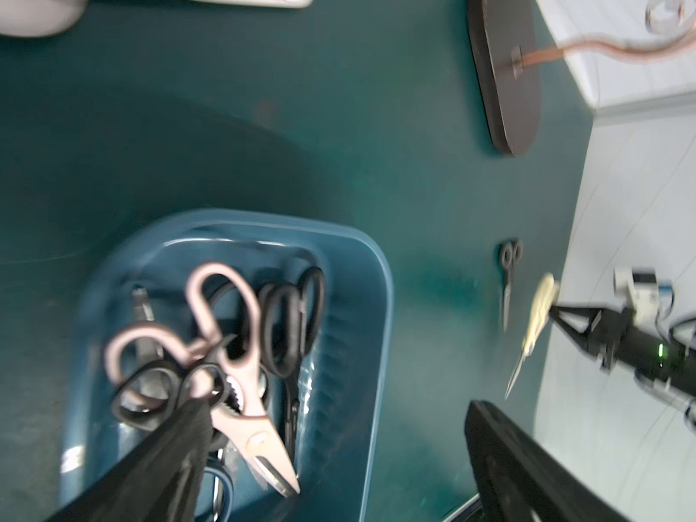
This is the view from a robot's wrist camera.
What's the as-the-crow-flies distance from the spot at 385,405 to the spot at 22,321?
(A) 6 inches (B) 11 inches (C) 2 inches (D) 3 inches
(B) 11 inches
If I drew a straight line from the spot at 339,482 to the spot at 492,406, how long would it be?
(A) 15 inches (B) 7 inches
(B) 7 inches
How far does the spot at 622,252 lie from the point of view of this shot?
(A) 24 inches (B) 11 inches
(A) 24 inches
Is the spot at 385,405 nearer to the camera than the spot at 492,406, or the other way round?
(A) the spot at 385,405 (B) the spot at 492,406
(B) the spot at 492,406
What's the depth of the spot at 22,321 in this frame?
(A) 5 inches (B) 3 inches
(A) 5 inches
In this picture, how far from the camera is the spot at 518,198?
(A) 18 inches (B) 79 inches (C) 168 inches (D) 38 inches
(A) 18 inches
